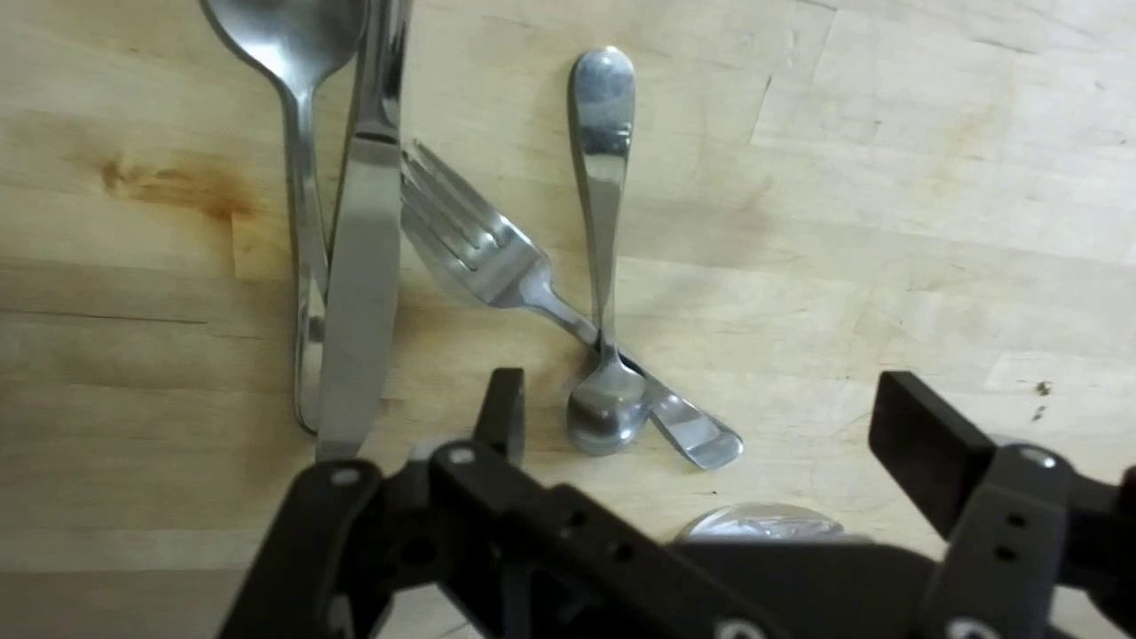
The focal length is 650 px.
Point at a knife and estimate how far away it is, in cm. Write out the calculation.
Pixel: (365, 247)
Edges: (334, 227), (400, 233)
Size in pixels = √((400 - 334)² + (233 - 227)²) = 66 px
Real size ≈ 2.0 cm
Distance from the camera = focal length × real size / size in pixels = 650 × 2.0 / 66 = 19.7 cm
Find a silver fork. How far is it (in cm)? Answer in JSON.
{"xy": [467, 240], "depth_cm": 21.4}
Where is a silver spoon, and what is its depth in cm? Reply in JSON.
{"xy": [609, 405], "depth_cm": 26.2}
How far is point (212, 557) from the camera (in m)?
0.27
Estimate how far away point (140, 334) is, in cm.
21.8
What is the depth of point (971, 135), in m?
0.24
